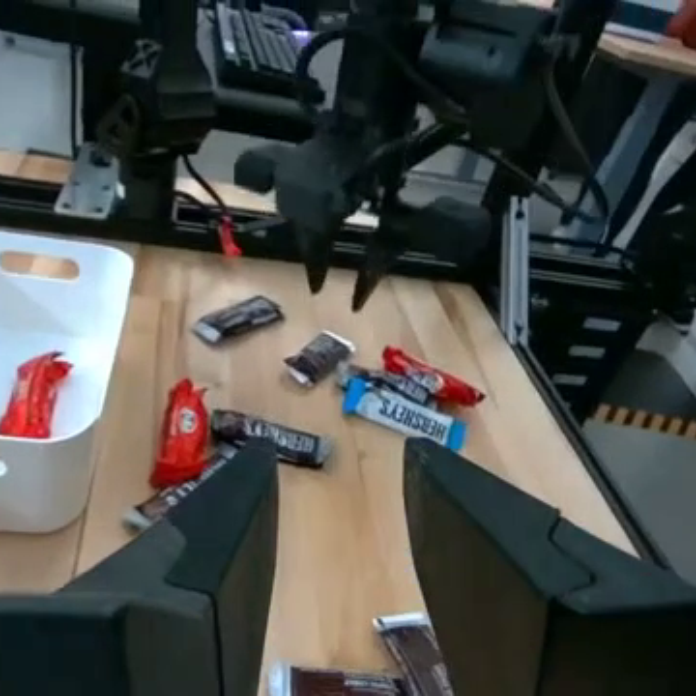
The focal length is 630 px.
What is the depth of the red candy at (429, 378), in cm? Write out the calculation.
Physical size ≈ 8.3 cm
Endpoints: (383, 355), (476, 403)
Size in the image = sqrt((476 - 383)^2 + (403 - 355)^2) = 105 px
Distance from the camera = focal length * physical size / size in the image = 630 * 8.3 / 105 = 49.8 cm
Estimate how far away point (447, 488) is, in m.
0.084
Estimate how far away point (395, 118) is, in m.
0.396
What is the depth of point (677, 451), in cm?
191.8
